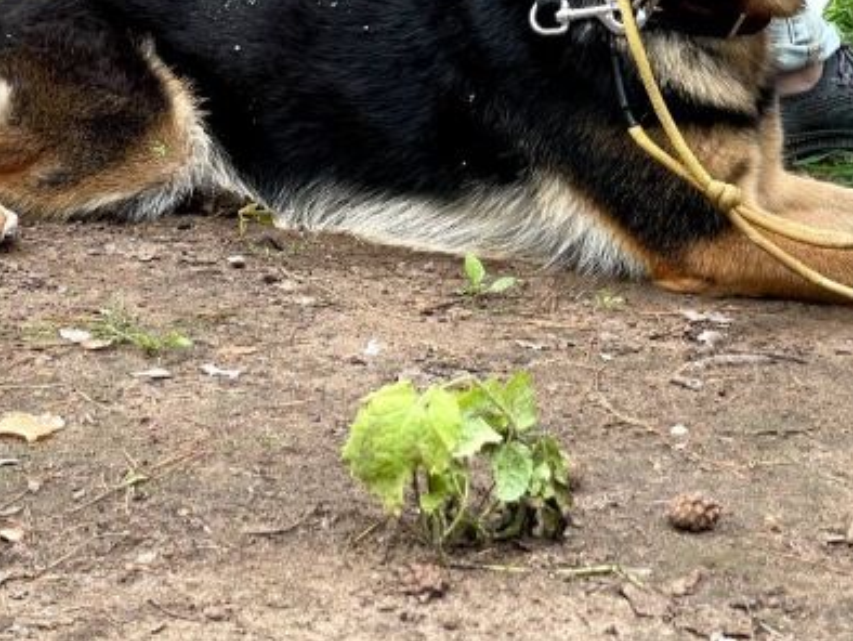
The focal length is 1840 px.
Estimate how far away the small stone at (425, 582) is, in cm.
233.6
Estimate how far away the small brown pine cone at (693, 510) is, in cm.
252.5
